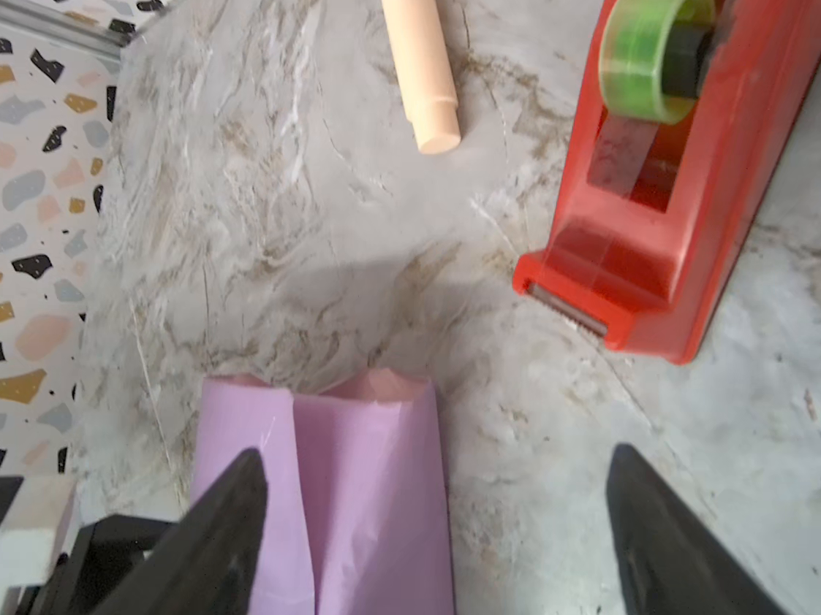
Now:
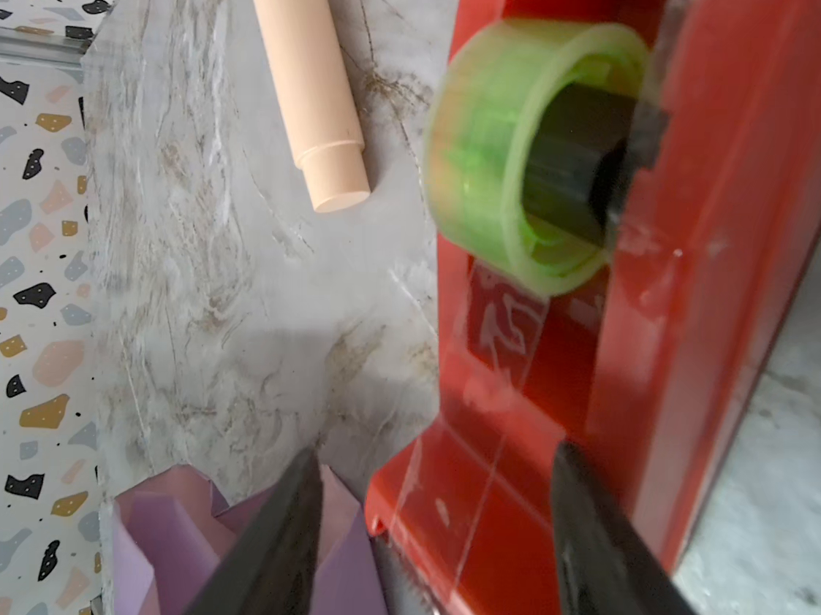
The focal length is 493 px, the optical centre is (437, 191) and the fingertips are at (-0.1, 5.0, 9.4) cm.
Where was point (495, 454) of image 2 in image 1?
[601, 257]
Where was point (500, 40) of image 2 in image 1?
out of view
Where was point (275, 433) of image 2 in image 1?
[331, 353]
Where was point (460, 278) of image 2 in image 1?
[594, 133]
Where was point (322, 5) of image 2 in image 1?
[433, 4]
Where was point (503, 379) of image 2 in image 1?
[614, 194]
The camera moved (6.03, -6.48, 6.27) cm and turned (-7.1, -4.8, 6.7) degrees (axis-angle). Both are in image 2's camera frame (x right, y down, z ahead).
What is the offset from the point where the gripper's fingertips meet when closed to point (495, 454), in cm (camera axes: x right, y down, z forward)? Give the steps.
In image 1: (601, 257)
Lens distortion: small
Corrected for the turn = (601, 257) rotated by (7.1, 4.8, -6.7) degrees = (650, 174)
Shift in y = 174 − 454 = -280 px
Pixels from centre = 174 − 191 = -17 px
Depth = (focal length × move down − pixels from centre × move ahead) / shift = (493 × (-6.48) − (-17) × 6.27) / (-280) = (-3194.64 − (-106.59)) / (-280) = -3088.05 / (-280) = 11.0 cm
Right of the camera ≈ 1.3 cm
Down from the camera ≈ 5.5 cm
Offset = (right, down, depth) − fingertips = (1.3, 5.5, 11.0) − (-0.1, 5.0, 9.4) = (1.4, 0.5, 1.6) cm
Between the fingers? maybe
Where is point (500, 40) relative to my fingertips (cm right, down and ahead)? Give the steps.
In image 1: out of view, so can't triangulate
Depth by eye ≈ 7.6 cm
Right of the camera = (x − centre x) × depth / focal length = (500 − 437) × 7.6 / 493 = 1.0 cm
Down from the camera = (y − centre y) × depth / focal length = (40 − 191) × 7.6 / 493 = -2.3 cm
Offset = (right, down, depth) − fingertips = (1.0, -2.3, 7.6) − (-0.1, 5.0, 9.4) = (1.1, -7.3, -1.8) cm
Between the fingers? no
